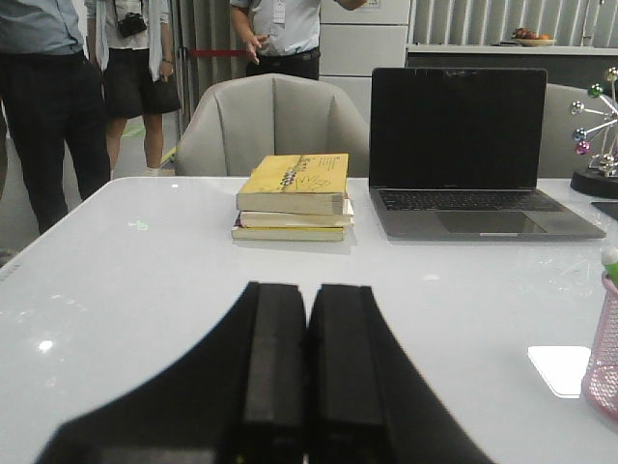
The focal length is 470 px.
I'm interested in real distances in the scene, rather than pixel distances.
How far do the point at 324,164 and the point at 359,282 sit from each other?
26.2 cm

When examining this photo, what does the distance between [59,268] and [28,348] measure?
0.16 metres

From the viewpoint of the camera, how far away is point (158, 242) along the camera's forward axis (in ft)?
2.08

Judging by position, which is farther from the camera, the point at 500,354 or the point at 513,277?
the point at 513,277

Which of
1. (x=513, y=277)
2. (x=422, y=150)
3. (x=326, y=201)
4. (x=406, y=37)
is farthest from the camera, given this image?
(x=406, y=37)

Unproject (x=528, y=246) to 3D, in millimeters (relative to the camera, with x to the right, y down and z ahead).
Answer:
(290, 47, 632)

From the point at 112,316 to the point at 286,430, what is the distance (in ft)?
1.46

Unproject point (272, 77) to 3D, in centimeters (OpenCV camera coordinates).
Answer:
(-9.3, -33.1, 118.5)

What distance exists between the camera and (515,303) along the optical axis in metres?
0.50

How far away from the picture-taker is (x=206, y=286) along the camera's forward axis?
20.60 inches

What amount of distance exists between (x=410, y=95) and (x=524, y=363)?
0.50 metres

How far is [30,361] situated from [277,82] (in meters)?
0.91

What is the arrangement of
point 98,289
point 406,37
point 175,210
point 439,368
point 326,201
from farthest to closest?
point 406,37
point 175,210
point 326,201
point 98,289
point 439,368

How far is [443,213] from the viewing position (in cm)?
71.5

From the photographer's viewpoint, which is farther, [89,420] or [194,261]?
[194,261]

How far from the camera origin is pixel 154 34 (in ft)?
8.65

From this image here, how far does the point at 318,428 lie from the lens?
0.07 m

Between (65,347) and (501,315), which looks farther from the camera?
(501,315)

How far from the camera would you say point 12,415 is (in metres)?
0.35

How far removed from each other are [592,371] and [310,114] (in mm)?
896

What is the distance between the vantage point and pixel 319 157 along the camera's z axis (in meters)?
0.79

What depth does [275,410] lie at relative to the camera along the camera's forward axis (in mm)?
74

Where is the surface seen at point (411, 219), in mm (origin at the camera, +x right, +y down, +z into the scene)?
(148, 14, 689)
